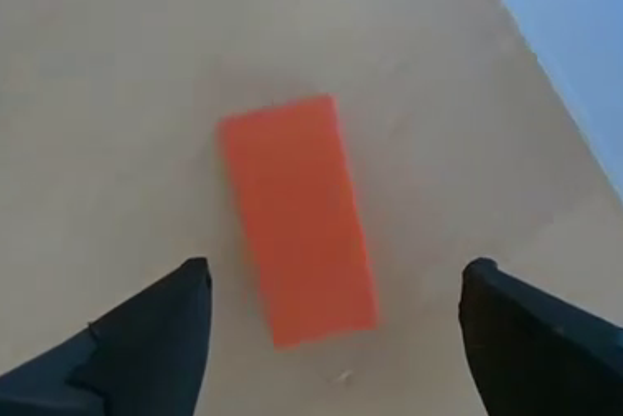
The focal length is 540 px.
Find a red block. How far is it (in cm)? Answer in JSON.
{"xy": [299, 222], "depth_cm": 13.8}
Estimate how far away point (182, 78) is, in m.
0.136
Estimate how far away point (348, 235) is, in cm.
14.0
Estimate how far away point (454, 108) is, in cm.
14.4
